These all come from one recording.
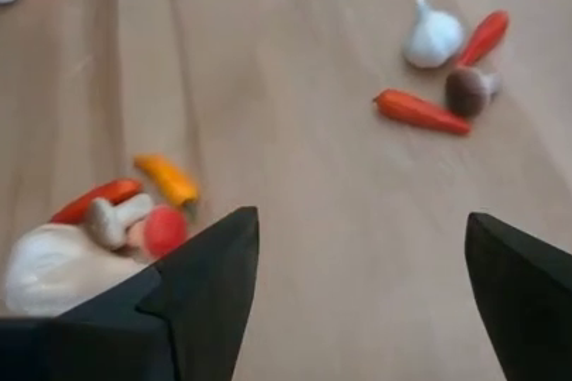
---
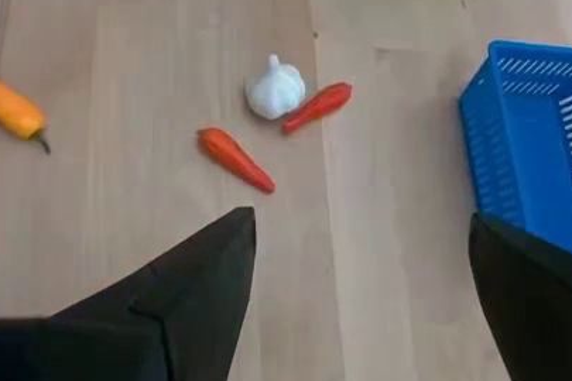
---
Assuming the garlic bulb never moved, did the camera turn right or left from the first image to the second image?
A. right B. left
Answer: A
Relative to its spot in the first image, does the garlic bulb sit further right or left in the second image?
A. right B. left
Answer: B
